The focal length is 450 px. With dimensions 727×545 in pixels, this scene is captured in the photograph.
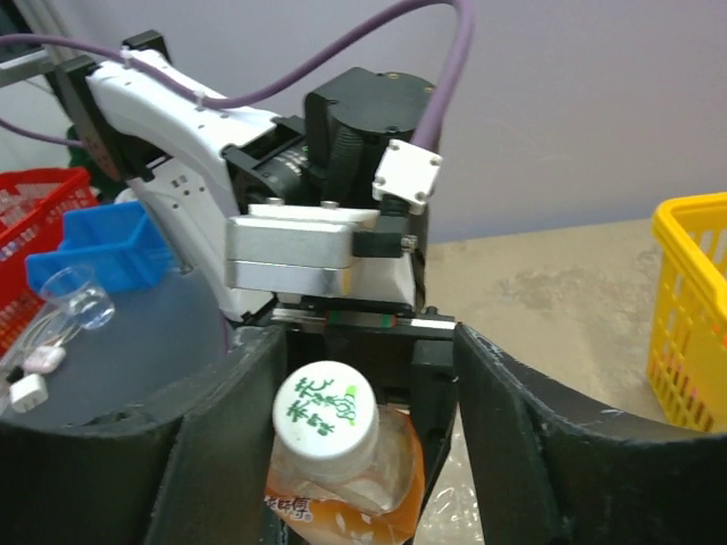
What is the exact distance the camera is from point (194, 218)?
471 mm

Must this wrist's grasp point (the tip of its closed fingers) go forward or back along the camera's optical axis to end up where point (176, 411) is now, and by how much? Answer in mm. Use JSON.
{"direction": "back", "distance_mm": 73}

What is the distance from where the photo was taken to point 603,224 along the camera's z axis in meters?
0.77

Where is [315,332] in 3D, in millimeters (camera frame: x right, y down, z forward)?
(-24, 22, 189)

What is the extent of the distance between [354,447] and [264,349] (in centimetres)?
3.6

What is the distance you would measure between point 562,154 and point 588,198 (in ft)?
0.34

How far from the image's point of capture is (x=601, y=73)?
0.63 m

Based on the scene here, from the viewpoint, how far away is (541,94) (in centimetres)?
65.6

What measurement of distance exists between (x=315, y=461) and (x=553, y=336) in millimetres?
565

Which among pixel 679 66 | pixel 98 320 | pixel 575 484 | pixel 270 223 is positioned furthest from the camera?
pixel 98 320

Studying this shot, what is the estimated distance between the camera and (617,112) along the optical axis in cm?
66.8

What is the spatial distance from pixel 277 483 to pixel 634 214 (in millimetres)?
819

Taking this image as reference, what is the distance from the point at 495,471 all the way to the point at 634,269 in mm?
697

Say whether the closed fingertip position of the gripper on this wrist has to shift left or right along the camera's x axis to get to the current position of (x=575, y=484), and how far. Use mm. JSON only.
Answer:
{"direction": "right", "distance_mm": 27}

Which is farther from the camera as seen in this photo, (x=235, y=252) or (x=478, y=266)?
(x=478, y=266)

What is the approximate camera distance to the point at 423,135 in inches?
6.02

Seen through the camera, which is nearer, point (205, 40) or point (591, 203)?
point (205, 40)

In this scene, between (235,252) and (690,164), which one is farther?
(690,164)

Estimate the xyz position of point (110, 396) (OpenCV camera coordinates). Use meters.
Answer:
(-0.401, 0.180, 0.677)

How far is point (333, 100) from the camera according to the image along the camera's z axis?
8.21 inches

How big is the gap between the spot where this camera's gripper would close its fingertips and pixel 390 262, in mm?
33

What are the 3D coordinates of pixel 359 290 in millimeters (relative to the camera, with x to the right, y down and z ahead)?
(-5, 4, 183)

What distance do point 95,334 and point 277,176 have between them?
693 mm

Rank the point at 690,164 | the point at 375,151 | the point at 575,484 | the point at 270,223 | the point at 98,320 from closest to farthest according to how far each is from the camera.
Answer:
the point at 575,484 < the point at 270,223 < the point at 375,151 < the point at 690,164 < the point at 98,320

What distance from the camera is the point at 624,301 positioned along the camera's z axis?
638 mm

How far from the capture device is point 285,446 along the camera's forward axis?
0.12m

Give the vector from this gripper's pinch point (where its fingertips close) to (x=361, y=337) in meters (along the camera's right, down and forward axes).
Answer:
(-0.003, 0.006, 0.035)
